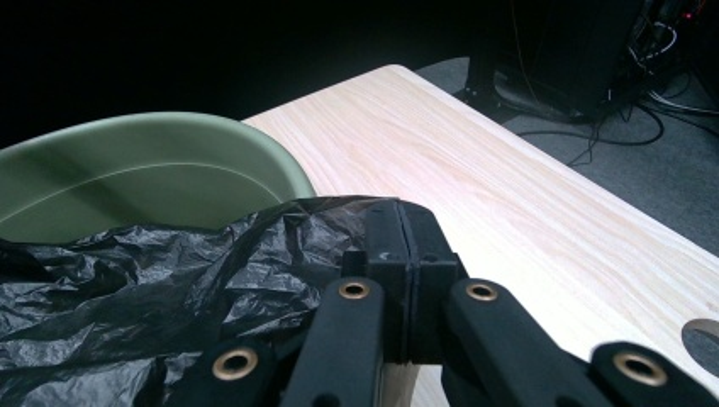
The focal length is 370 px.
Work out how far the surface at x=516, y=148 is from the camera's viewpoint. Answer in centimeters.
46.2 cm
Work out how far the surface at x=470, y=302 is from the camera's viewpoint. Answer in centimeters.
6.6 cm
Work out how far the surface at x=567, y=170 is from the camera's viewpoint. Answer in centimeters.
42.7 cm
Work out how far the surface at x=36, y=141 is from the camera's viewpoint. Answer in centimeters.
19.9 cm
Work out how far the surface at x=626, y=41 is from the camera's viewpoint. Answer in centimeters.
128.1 cm
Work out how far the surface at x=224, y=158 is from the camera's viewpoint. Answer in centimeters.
21.0 cm
